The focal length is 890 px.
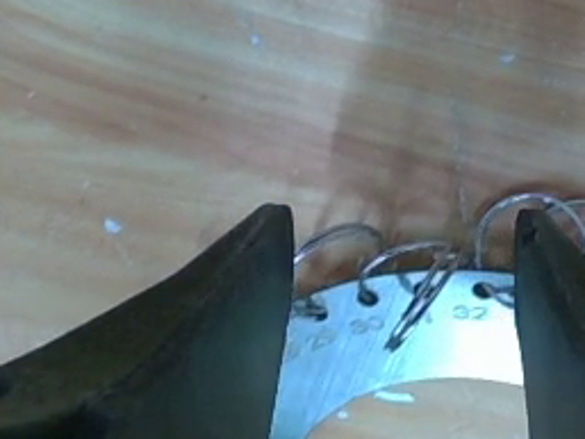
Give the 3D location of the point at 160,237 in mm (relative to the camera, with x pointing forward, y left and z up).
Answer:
(191, 26, -3)

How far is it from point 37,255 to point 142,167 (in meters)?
0.035

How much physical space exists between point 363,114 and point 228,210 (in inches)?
1.42

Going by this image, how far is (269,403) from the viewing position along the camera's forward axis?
5.21 inches

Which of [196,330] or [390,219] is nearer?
[196,330]

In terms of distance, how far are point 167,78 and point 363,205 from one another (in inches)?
1.75

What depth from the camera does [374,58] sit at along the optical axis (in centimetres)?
15.8

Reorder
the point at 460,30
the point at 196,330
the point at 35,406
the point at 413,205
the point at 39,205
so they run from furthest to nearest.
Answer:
the point at 39,205 → the point at 413,205 → the point at 460,30 → the point at 196,330 → the point at 35,406

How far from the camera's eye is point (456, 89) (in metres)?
0.157

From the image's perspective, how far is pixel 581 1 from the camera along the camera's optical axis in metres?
0.143

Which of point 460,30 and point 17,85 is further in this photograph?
point 17,85

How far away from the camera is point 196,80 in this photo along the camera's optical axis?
0.555 feet

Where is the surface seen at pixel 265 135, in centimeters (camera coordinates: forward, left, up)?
(17.2, 0.5, 1.6)

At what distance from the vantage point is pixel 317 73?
16.2 centimetres

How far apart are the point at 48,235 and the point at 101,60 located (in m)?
0.044

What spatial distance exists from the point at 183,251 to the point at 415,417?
63mm

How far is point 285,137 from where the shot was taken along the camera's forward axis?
0.171 metres

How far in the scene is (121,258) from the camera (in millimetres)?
196

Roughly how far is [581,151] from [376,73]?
0.040m

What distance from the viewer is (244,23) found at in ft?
0.527

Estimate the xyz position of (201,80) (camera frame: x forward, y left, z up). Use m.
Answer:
(0.169, 0.017, 0.026)

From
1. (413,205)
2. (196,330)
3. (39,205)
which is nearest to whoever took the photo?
(196,330)

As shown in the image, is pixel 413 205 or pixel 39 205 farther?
pixel 39 205
